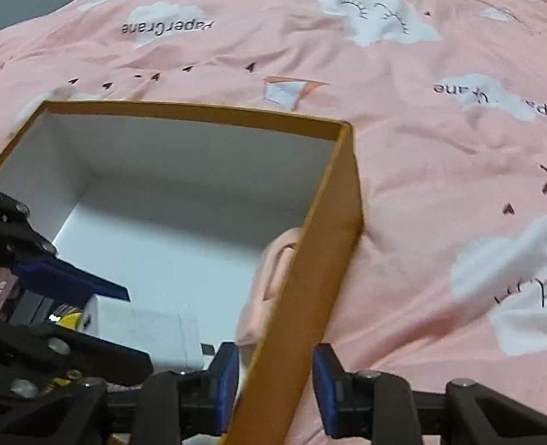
lens-to-point (19, 107) distance ... 47.3 centimeters.
farther target (point (295, 54), the pink bedspread at (487, 138)) ... Point (295, 54).
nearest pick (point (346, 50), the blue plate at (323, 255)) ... Not found.
